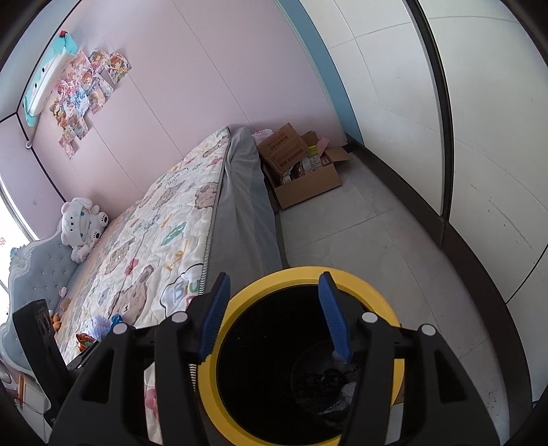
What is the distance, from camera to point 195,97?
1.259 meters

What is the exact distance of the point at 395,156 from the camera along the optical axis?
2.595 feet

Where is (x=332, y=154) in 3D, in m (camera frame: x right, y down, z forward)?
(0.410, -0.485, 1.422)

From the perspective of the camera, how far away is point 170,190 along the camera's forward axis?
3.416 feet

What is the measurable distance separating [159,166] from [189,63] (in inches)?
35.48

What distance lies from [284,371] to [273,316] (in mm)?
172

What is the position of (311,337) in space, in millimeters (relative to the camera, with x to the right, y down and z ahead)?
(75, 238, 385)

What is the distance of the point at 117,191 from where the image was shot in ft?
5.445

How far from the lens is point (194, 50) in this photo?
1.026m

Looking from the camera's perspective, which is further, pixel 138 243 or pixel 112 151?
pixel 112 151

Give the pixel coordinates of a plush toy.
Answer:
(82, 220)

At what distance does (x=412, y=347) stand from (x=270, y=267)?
603 mm

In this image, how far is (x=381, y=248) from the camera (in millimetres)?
861

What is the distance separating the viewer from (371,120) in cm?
84.9

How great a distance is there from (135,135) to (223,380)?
1835 mm

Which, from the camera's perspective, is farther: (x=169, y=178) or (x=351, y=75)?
(x=169, y=178)

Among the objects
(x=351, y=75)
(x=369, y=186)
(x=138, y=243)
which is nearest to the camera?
(x=138, y=243)

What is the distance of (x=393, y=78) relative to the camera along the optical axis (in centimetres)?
48.1
